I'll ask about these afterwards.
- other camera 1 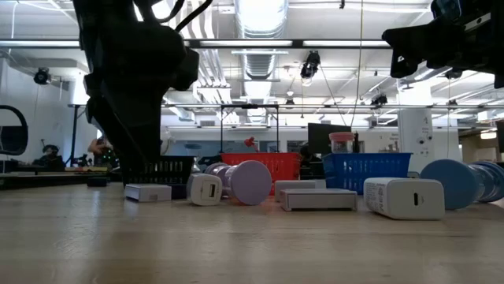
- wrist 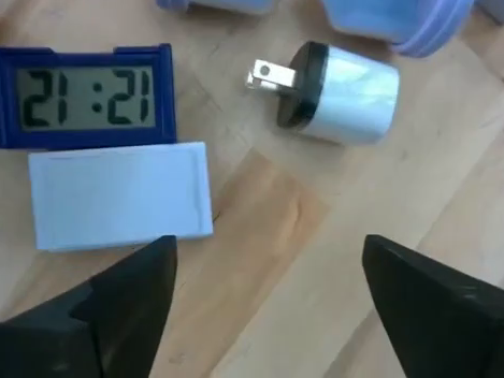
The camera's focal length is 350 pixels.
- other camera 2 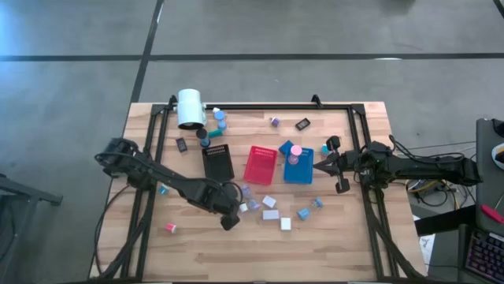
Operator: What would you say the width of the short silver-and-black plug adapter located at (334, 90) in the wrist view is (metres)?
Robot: About 0.030 m, judging by the image.
